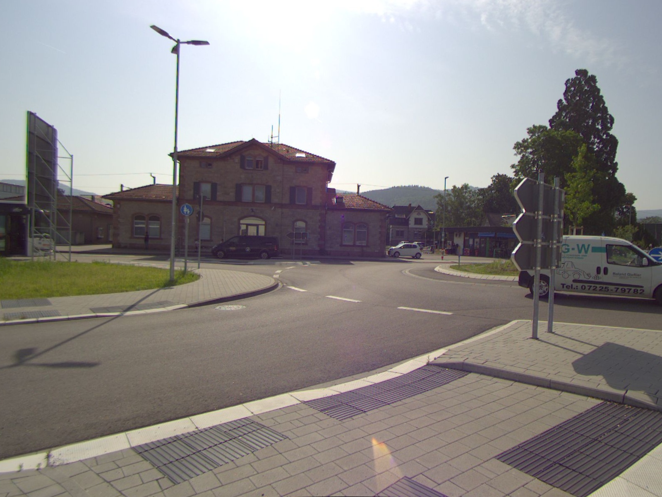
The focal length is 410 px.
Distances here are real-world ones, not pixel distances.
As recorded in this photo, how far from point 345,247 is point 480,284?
2641 cm

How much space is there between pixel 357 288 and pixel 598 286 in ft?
22.9

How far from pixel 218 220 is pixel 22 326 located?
107ft

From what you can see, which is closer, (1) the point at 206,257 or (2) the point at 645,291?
(2) the point at 645,291

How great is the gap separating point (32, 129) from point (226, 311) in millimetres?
13686

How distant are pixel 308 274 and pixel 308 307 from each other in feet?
28.1

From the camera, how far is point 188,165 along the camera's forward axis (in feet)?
128

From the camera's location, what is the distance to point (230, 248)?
107 ft

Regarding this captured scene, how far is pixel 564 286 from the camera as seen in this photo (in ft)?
38.7

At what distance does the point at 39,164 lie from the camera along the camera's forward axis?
1820 cm

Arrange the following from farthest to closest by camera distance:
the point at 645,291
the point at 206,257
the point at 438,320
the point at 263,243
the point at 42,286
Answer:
1. the point at 263,243
2. the point at 206,257
3. the point at 42,286
4. the point at 645,291
5. the point at 438,320

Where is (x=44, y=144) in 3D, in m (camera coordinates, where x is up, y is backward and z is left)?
(3.99, -16.88, 11.48)

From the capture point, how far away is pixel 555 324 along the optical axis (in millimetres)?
6749

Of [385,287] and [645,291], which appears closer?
[645,291]

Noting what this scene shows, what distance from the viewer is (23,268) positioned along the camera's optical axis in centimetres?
1324

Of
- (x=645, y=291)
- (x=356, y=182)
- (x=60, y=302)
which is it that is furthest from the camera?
(x=356, y=182)

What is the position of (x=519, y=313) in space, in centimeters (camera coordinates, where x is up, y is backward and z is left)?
(-139, -884, -417)

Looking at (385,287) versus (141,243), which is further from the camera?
(141,243)

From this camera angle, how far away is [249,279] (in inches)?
560

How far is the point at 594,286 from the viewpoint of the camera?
1128cm

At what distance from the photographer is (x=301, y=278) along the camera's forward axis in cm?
1618

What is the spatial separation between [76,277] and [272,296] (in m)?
6.23

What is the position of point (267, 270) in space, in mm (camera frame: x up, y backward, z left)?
(-1023, -19986, 3063)
